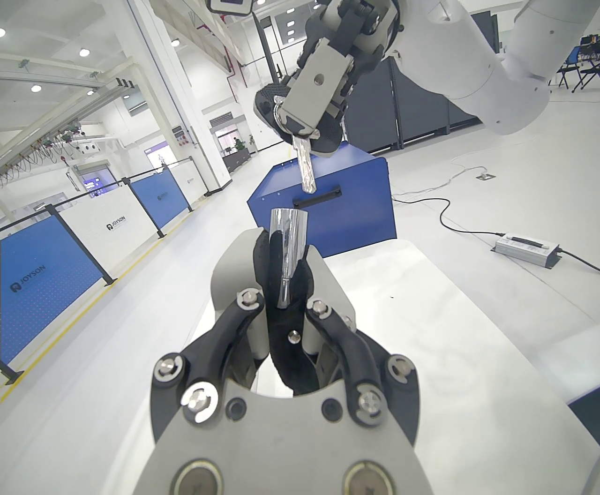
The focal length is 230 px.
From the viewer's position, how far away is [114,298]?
2507 millimetres

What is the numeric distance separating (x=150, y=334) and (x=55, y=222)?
2.06 meters

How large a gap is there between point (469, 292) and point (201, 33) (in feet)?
26.24

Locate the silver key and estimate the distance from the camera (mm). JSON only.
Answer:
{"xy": [304, 165], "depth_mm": 130}

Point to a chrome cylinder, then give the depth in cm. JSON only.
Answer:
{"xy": [287, 253], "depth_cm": 11.5}

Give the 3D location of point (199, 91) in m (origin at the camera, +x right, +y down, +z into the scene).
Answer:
(-2.474, -4.533, 6.165)

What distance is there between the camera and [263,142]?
7.08 m

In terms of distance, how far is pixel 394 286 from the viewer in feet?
1.56

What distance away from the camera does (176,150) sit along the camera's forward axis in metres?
5.25

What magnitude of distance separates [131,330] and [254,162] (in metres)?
6.45

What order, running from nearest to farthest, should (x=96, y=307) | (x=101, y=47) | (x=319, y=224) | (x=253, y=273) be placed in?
(x=253, y=273) → (x=319, y=224) → (x=96, y=307) → (x=101, y=47)

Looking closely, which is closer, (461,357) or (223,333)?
(223,333)

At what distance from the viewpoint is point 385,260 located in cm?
55.9

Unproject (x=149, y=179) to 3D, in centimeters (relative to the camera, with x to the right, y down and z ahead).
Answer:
(-259.9, -136.0, 414.5)

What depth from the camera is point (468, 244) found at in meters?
1.35

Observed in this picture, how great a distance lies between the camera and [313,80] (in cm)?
12.1

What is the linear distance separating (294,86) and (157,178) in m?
5.18

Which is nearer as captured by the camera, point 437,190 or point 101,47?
point 437,190

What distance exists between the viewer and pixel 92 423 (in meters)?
1.14
